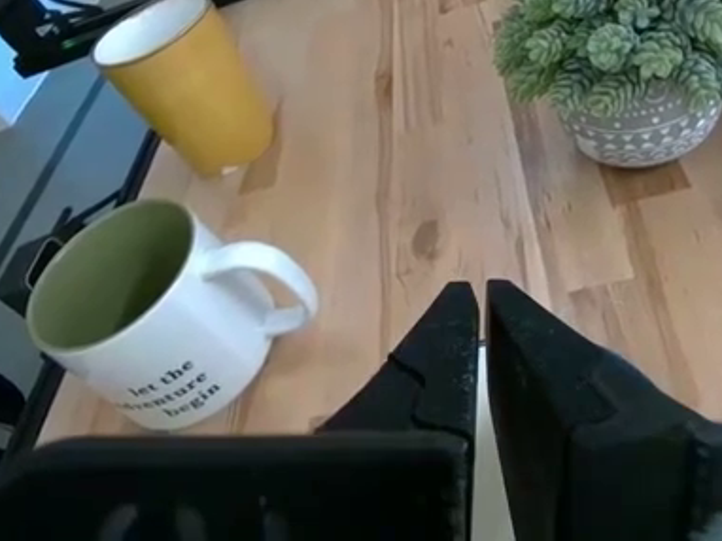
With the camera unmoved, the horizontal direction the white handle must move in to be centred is right.
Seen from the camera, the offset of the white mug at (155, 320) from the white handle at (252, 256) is 4.0 centimeters to the left, 2.8 centimeters down and 1.6 centimeters back.
